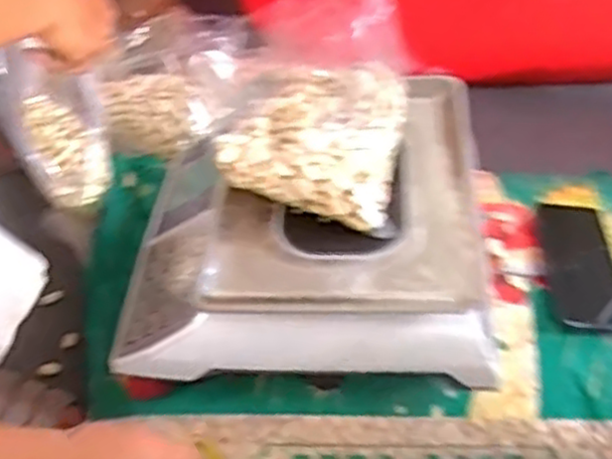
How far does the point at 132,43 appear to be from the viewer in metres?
0.983

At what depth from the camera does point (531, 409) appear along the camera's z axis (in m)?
0.701

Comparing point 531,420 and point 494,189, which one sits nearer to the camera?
point 531,420

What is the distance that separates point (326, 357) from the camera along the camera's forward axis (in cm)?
65.8

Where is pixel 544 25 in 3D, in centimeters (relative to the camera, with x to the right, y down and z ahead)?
(36.8, -31.4, 114.0)

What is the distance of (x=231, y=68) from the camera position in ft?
3.493

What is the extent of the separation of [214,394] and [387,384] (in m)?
0.165

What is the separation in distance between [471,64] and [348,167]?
1.899 feet

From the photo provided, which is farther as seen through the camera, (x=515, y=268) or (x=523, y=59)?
(x=523, y=59)

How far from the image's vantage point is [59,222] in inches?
42.65

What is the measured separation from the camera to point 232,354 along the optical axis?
65.9cm

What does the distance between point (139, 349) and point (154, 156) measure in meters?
0.360

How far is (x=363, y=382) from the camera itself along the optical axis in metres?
0.702

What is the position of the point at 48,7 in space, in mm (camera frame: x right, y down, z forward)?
(-211, -182, 617)

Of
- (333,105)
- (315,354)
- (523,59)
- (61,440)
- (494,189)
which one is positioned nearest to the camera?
(61,440)

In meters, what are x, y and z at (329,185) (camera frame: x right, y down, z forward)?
(0.021, -0.040, 0.677)

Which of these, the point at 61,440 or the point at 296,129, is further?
the point at 296,129

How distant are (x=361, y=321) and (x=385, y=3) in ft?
0.920

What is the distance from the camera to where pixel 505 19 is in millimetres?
1118

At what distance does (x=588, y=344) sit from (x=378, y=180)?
0.261 meters

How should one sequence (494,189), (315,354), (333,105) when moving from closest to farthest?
(315,354)
(333,105)
(494,189)

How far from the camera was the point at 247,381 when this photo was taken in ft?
2.335

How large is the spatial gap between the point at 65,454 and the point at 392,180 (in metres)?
0.388
